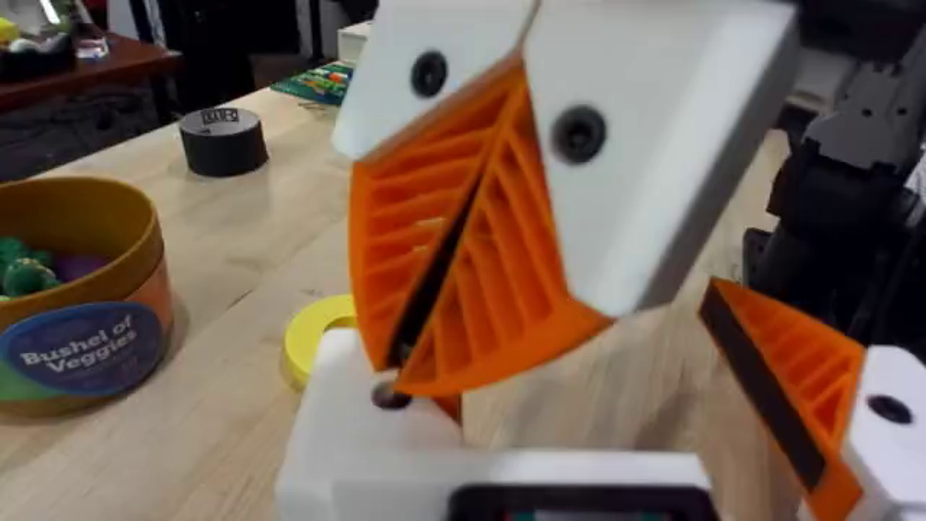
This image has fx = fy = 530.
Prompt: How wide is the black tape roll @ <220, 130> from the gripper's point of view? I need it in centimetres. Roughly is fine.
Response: 8

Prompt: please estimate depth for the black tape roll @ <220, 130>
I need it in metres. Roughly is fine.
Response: 0.57

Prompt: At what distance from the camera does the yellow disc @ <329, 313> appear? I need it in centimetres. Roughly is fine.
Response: 39

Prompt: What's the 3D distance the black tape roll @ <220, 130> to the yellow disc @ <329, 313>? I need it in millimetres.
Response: 301

